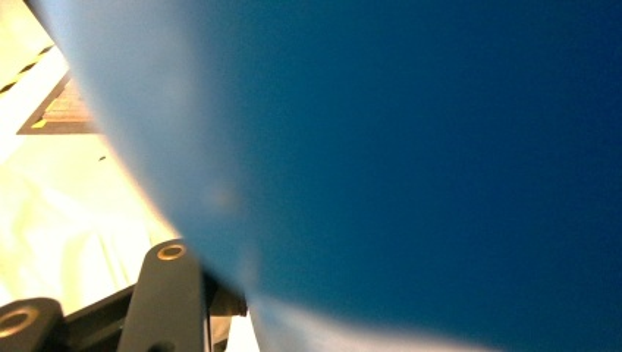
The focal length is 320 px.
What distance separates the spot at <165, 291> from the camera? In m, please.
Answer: ~0.064 m
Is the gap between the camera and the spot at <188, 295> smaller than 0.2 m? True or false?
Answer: True
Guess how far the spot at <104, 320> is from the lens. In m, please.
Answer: ~0.068 m
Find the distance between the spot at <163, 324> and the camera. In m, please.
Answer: ~0.055 m
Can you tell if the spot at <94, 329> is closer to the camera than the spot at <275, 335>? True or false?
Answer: True
